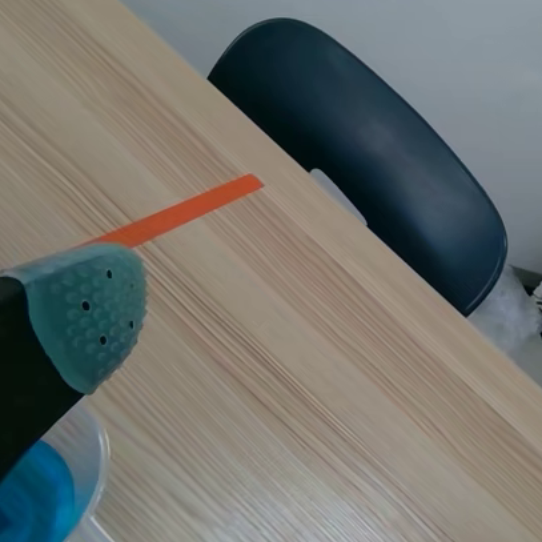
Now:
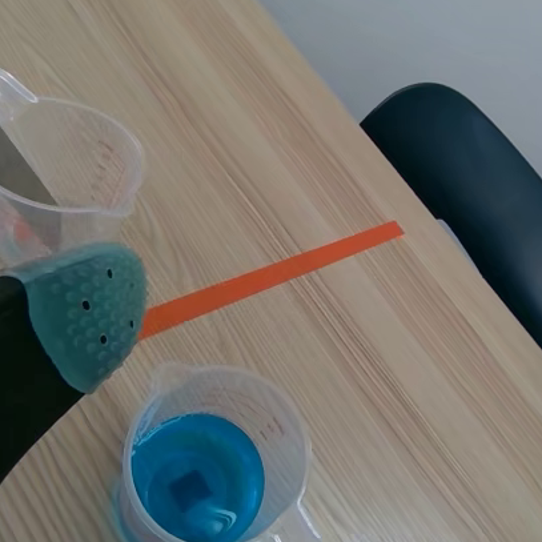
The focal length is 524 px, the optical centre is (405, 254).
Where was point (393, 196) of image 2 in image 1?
[247, 146]
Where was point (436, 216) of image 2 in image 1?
[307, 164]
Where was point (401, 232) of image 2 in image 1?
[260, 184]
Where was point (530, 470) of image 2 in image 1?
[427, 416]
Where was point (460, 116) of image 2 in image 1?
[316, 50]
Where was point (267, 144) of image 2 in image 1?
[78, 103]
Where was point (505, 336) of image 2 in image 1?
[390, 280]
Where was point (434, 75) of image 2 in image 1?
[305, 18]
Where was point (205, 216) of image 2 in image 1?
out of view
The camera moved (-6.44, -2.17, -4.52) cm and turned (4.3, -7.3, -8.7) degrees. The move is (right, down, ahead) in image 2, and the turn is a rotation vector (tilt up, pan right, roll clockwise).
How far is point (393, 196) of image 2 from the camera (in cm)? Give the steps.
Match in image 1: (247, 146)
Lens distortion: small
Without the rotation = (247, 146) rotated by (-4.3, 7.3, 8.7) degrees = (333, 172)
Parallax in x = 333 - 393 = -60 px
Pixels from centre = 333 - 405 = -72 px
Depth = (focal length × move right - pixels from centre × move ahead) / parallax = (524 × (-6.44) - (-72) × (-4.52)) / (-60) = (-3374.56 - 325.44) / (-60) = -3700 / (-60) = 61.7 cm
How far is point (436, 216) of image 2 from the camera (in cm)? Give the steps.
Match in image 1: (307, 164)
Lens distortion: small
Without the rotation = (307, 164) rotated by (-4.3, 7.3, 8.7) degrees = (387, 197)
Parallax in x = 387 - 436 = -49 px
Pixels from centre = 387 - 405 = -18 px
Depth = (focal length × move right - pixels from centre × move ahead) / parallax = (524 × (-6.44) - (-18) × (-4.52)) / (-49) = (-3374.56 - 81.36) / (-49) = -3455.92 / (-49) = 70.5 cm
